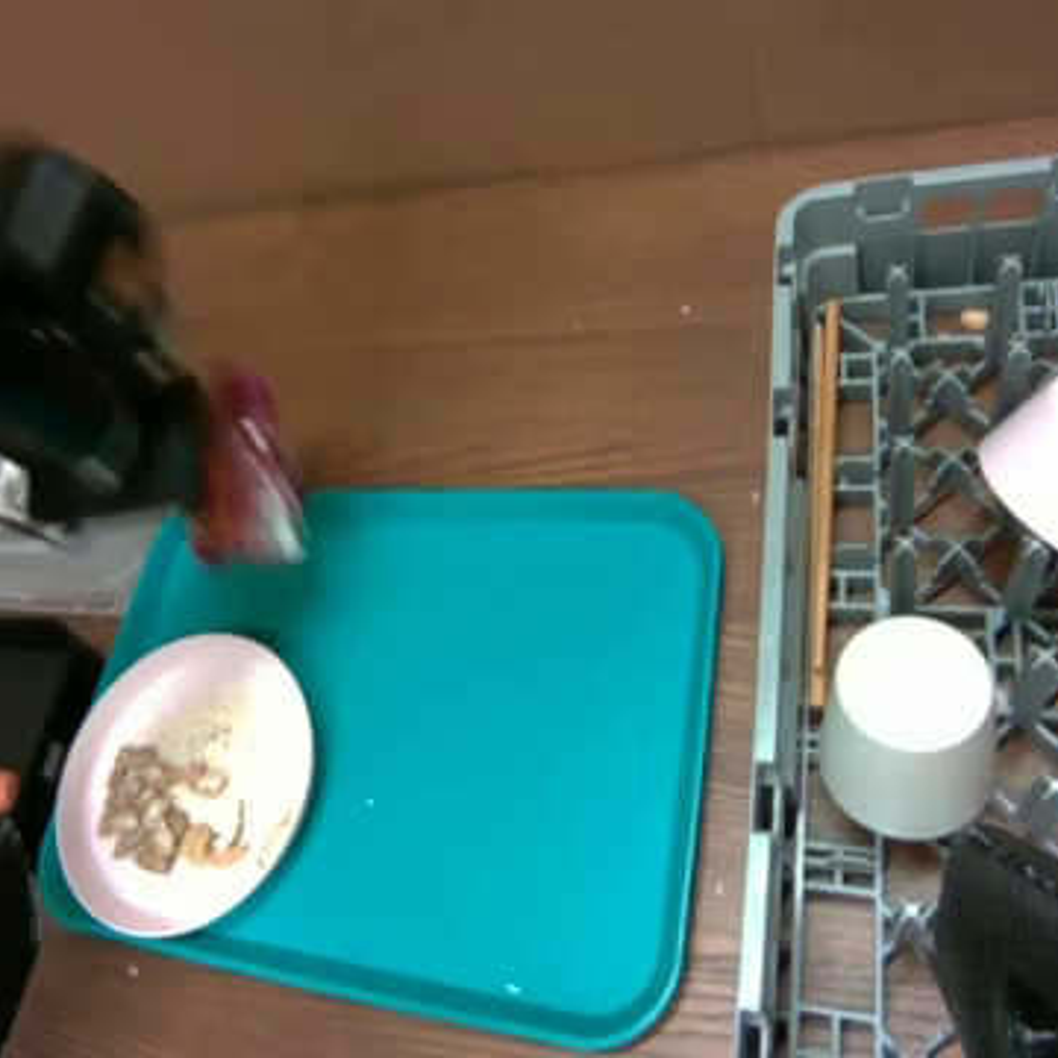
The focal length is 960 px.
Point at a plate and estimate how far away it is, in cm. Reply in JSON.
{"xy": [207, 671], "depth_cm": 62.8}
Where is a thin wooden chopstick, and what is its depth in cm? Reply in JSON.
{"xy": [833, 310], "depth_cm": 57.0}
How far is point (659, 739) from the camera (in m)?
0.518
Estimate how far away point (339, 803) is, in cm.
56.6
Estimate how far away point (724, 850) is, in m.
0.480
